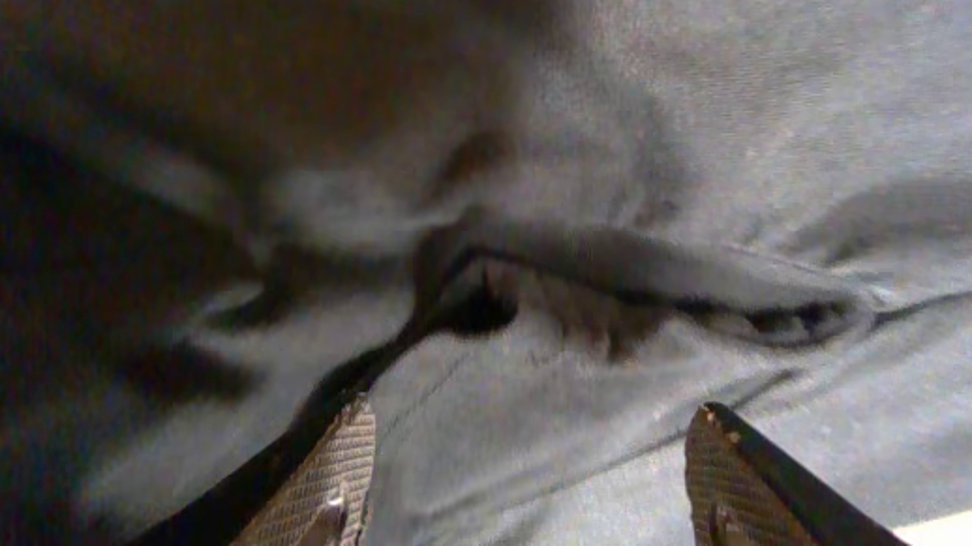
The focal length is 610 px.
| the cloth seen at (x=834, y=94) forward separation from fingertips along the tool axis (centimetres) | 5.1 |
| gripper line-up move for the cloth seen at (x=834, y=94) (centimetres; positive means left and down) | [-6.2, -3.9] |
